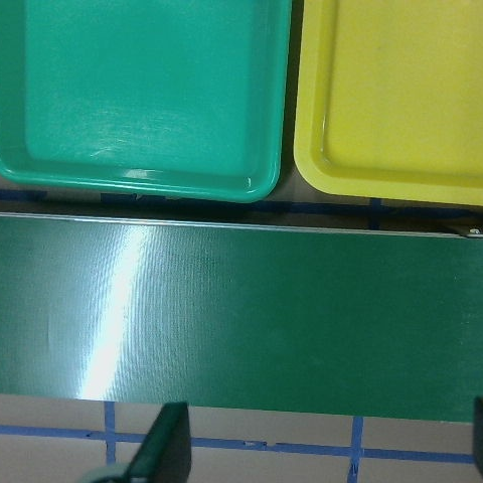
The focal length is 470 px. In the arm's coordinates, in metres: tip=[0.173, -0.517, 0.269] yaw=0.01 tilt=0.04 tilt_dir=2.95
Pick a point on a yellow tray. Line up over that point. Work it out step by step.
Yellow tray: pixel (445, 101)
Spot straight below the gripper: (320, 288)
Error right in the image ≈ 0.109 m
Error up in the image ≈ 0.150 m
Image right, in the arm's axes = (cos(yaw), sin(yaw)) = (cos(0.01), sin(0.01)) = (1.000, 0.010)
Image up, in the arm's axes = (-sin(yaw), cos(yaw)) = (-0.010, 1.000)
Move = error right × image right + error up × image up = 0.109 × (1.000, 0.010) + 0.150 × (-0.010, 1.000) = (0.107, 0.151) m
New position = tip + move = (0.173, -0.517) + (0.107, 0.151) = (0.280, -0.366) m
Length of the move = √(0.107² + 0.151²) = 0.185 m
Lined up before moving (within 0.02 m)? 0.185 ≥ 0.02, so no
